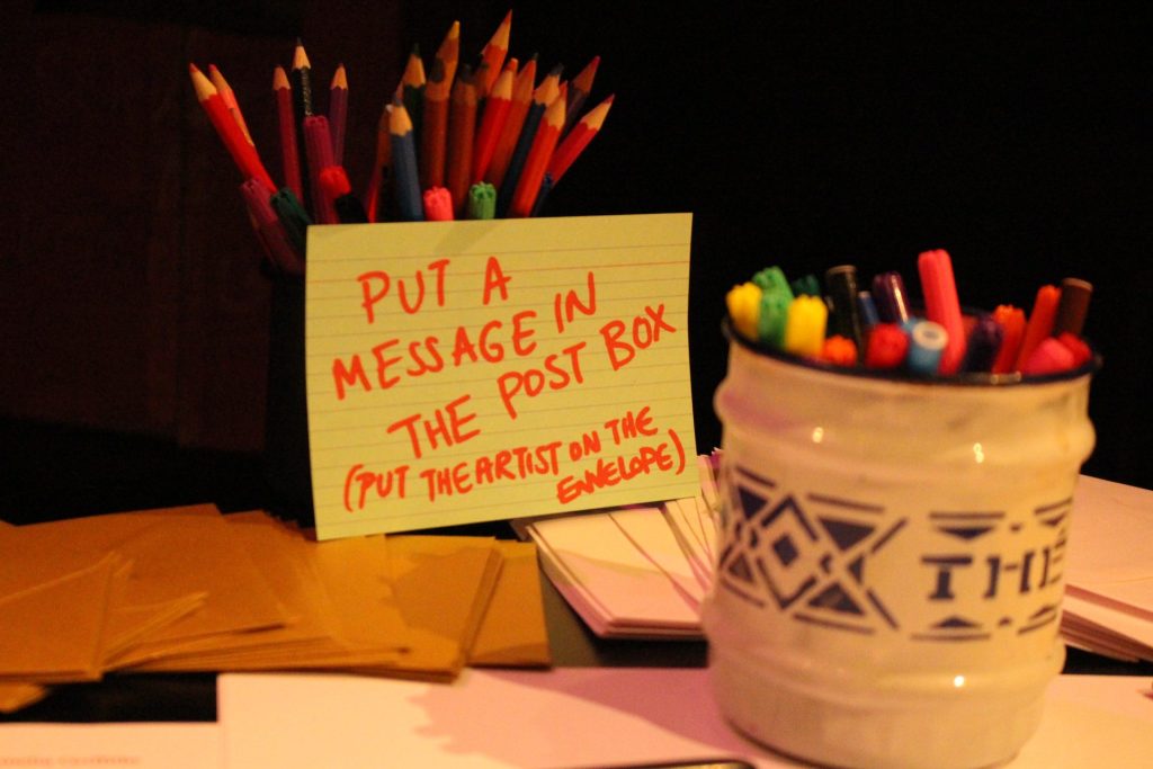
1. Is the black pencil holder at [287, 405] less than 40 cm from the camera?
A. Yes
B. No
B.
